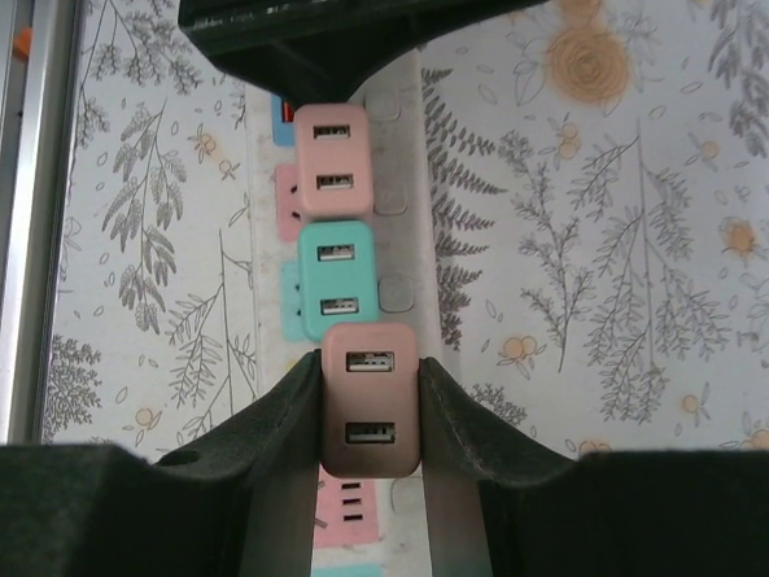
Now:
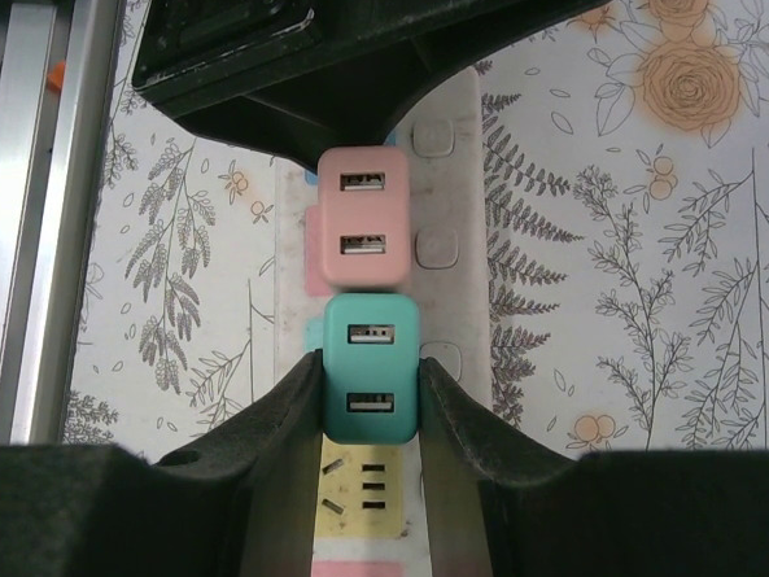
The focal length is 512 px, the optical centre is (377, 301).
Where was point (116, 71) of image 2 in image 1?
[83, 40]
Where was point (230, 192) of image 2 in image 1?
[199, 152]
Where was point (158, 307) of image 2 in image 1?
[136, 257]
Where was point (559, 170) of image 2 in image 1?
[486, 134]
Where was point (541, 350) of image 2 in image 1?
[475, 285]
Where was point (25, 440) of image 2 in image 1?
[9, 382]
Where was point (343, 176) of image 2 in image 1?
[315, 128]
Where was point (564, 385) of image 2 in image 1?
[494, 313]
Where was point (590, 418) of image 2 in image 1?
[516, 339]
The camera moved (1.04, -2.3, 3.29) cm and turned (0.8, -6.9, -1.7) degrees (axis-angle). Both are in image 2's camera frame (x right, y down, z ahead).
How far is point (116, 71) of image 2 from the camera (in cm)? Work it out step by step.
Match in image 1: (83, 40)
Lens distortion: small
Corrected for the turn = (83, 40) rotated by (-0.8, 6.9, 1.7) degrees = (169, 56)
Disparity in x = 169 − 116 = 53 px
Pixels from centre = 169 − 377 = -208 px
Depth = (focal length × move right − pixels from centre × move ahead) ÷ disparity = (512 × 1.04 − (-208) × 3.29) ÷ 53 = (532.48 − (-684.32)) ÷ 53 = 1216.8 ÷ 53 = 23.0 cm
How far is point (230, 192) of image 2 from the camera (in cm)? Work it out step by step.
Match in image 1: (199, 152)
Lens distortion: small
Corrected for the turn = (199, 152) rotated by (-0.8, 6.9, 1.7) degrees = (270, 160)
Disparity in x = 270 − 230 = 40 px
Pixels from centre = 270 − 377 = -107 px
Depth = (focal length × move right − pixels from centre × move ahead) ÷ disparity = (512 × 1.04 − (-107) × 3.29) ÷ 40 = (532.48 − (-352.03)) ÷ 40 = 884.51 ÷ 40 = 22.1 cm
